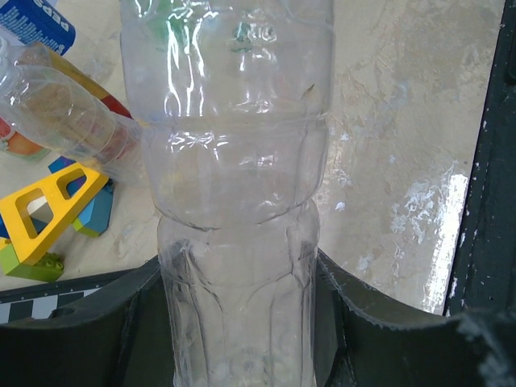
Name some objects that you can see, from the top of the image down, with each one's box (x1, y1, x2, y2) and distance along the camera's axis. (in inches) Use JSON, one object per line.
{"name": "blue can", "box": [0, 0, 76, 55], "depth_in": 14.5}
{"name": "blue toy block", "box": [48, 156, 85, 196], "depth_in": 15.5}
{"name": "yellow plastic toy block", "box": [0, 163, 108, 265], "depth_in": 13.3}
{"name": "blue toy block", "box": [73, 189, 113, 235], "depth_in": 14.6}
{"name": "blue toy block", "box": [0, 215, 10, 239], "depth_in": 14.5}
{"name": "green toy block", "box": [72, 218, 101, 238], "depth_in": 14.1}
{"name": "blue toy block", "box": [31, 218, 47, 234], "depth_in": 15.1}
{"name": "green toy block", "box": [0, 243, 64, 282], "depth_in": 14.6}

